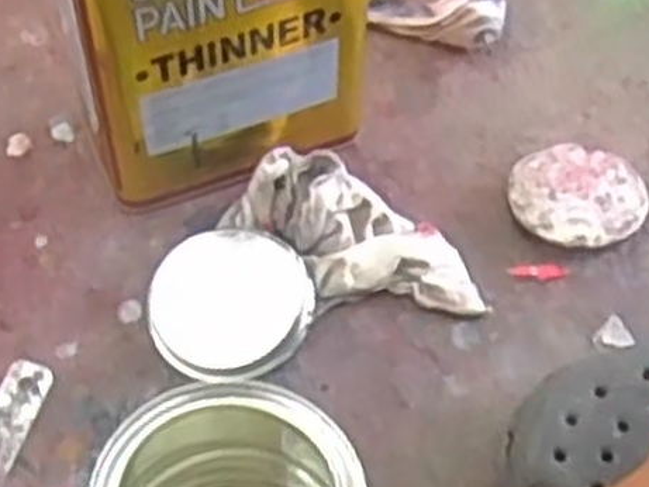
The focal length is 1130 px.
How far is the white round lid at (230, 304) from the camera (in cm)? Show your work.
Endpoints: (145, 304), (316, 304)
Real size ~ 9.8 cm
Apparent size = 316 - 145 = 171 px
Depth = focal length * real size / apparent size = 1130 * 9.8 / 171 = 64.8 cm
